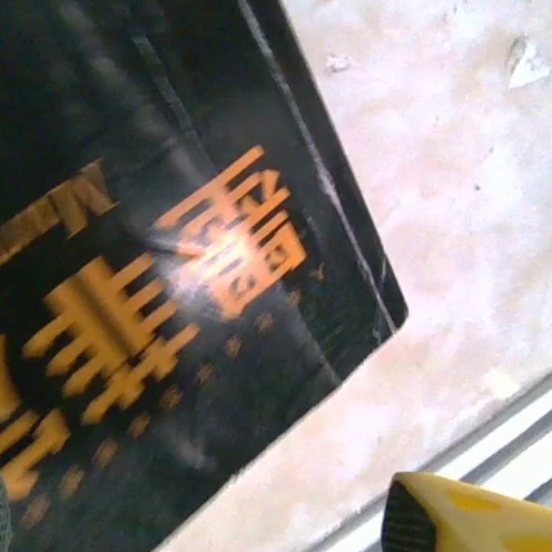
Along the gripper's pointing direction, how far is the fingertip plane from the metal rail at (509, 427)?
(A) 5.5cm (B) 8.7cm
Answer:
B
How far should the hand move laterally to line up with the metal rail at (509, 427)?
(A) right by 10.3cm (B) left by 10.3cm
Answer:
A
